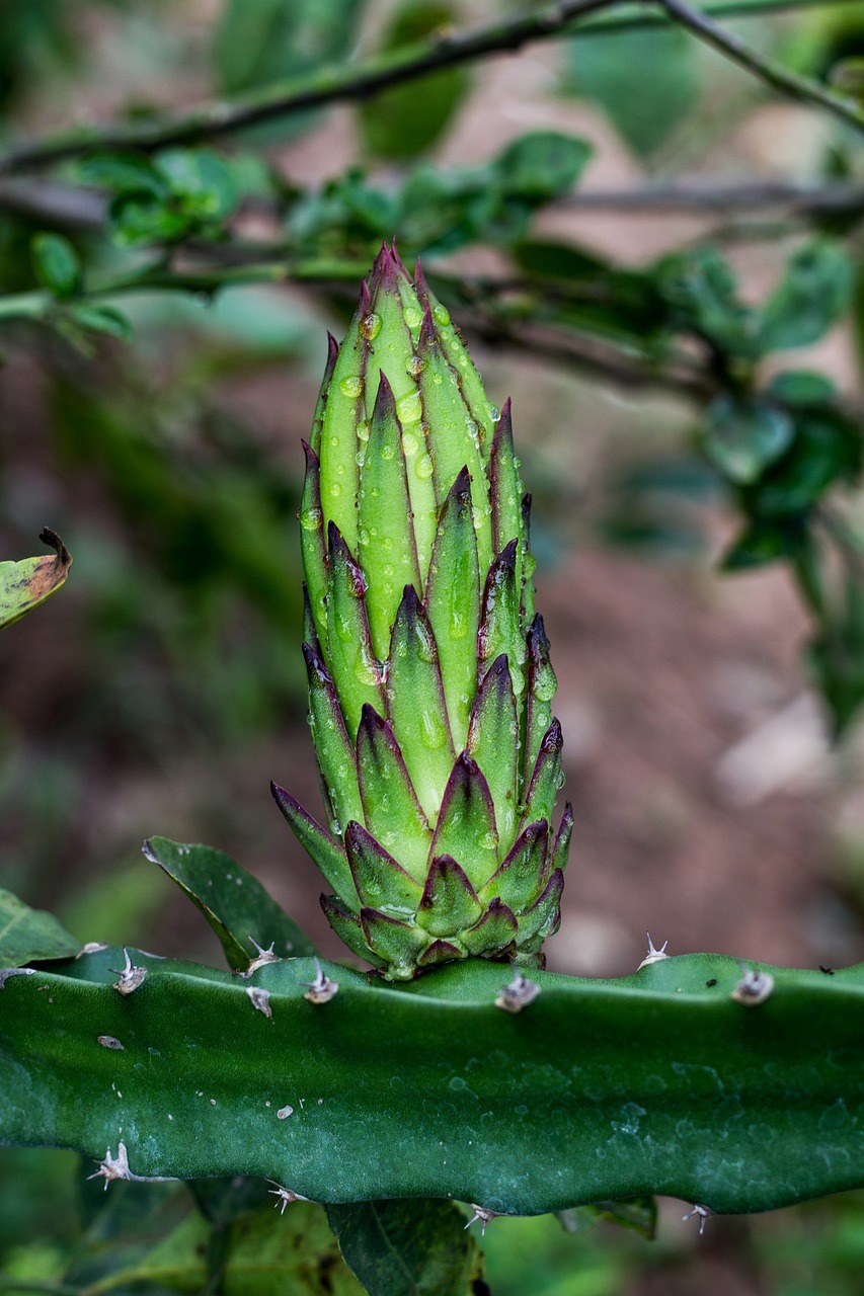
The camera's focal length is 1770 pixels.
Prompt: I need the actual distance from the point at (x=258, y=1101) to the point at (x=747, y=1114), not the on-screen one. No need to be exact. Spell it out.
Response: Seven centimetres

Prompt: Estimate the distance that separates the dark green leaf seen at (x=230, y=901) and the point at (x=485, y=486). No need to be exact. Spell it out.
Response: Eight centimetres

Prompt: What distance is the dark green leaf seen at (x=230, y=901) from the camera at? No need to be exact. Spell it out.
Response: Twenty-eight centimetres

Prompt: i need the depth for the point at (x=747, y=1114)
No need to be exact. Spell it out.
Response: Twenty-four centimetres

